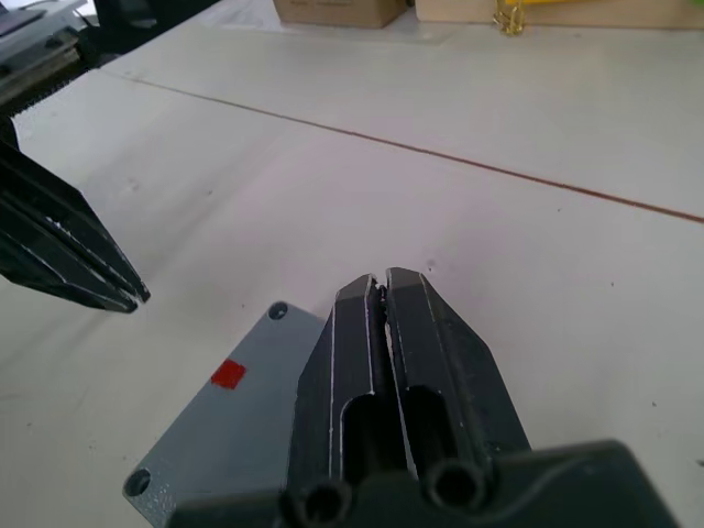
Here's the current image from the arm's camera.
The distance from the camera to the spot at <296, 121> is thirty-four centimetres.
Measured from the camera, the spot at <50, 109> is forty-five centimetres away.
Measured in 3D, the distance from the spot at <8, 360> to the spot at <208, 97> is twenty-eight centimetres.
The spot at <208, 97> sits thirty-nine centimetres from the camera.
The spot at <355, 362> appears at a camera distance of seven centimetres.
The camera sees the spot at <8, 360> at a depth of twenty-one centimetres.
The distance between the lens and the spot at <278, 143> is thirty-two centimetres.
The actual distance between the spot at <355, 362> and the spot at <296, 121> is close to thirty centimetres.
